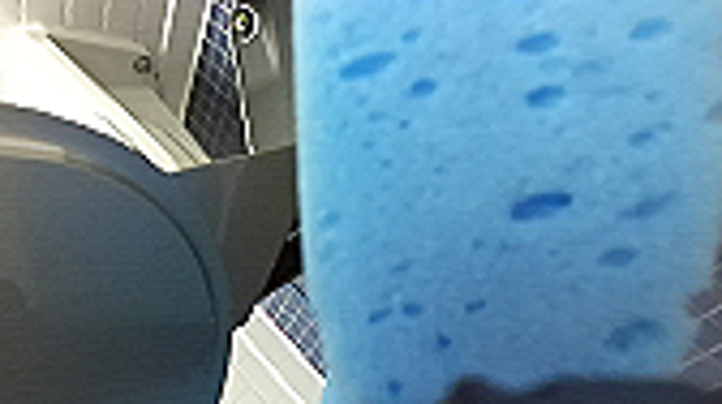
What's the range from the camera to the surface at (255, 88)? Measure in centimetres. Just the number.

62.7

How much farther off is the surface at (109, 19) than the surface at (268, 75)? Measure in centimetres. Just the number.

21.5

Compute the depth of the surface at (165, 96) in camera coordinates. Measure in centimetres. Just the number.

97.4

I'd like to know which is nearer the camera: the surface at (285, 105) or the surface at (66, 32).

surface at (285, 105)

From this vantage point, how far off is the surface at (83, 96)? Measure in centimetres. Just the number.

70.9

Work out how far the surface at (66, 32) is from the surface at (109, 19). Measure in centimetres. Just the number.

8.9

